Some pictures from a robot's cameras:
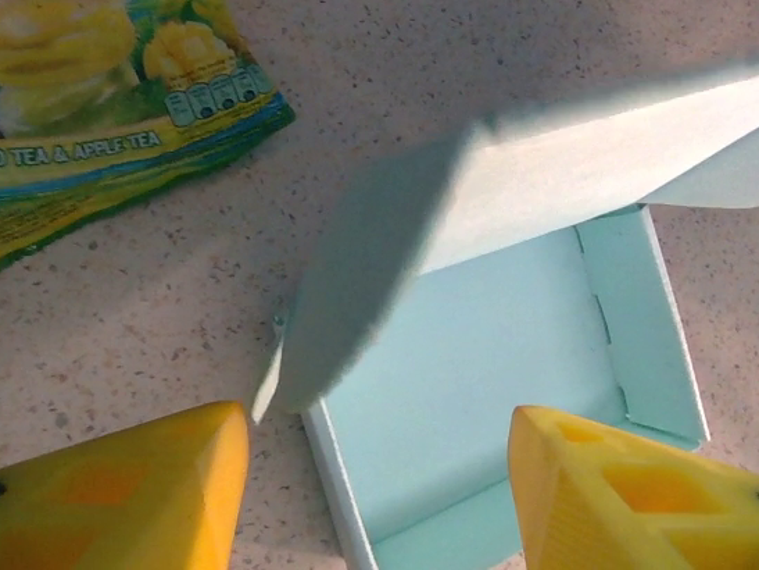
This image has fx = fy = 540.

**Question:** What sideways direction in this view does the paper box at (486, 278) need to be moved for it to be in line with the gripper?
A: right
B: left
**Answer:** B: left

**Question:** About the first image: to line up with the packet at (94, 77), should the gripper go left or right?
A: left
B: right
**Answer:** A: left

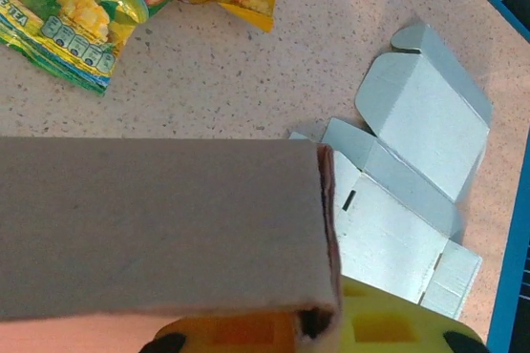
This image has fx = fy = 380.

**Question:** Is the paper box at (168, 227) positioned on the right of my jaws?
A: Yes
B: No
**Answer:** B: No

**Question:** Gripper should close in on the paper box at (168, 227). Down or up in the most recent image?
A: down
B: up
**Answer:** B: up

